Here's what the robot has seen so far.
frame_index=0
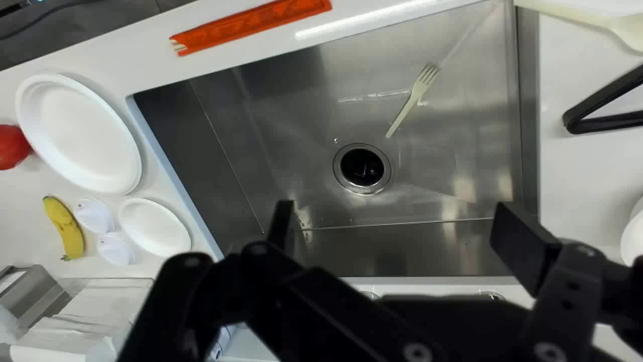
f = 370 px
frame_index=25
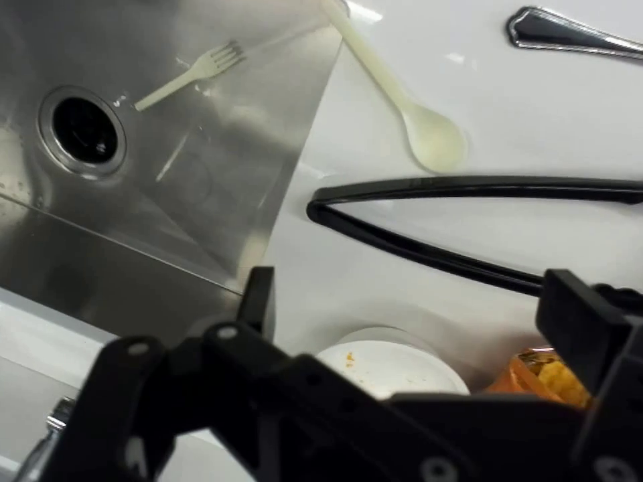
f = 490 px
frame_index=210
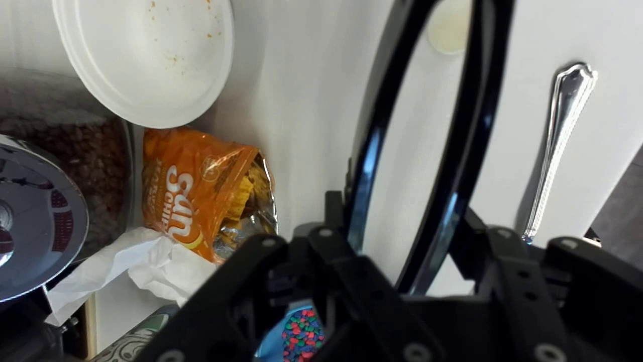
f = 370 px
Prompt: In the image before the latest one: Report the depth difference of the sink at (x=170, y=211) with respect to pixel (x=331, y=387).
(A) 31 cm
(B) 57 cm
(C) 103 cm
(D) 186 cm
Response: (B) 57 cm

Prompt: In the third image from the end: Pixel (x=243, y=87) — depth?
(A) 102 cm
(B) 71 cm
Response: (B) 71 cm

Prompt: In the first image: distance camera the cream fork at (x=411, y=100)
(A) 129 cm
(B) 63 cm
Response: (B) 63 cm

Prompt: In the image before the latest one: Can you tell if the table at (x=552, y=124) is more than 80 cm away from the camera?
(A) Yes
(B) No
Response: (B) No

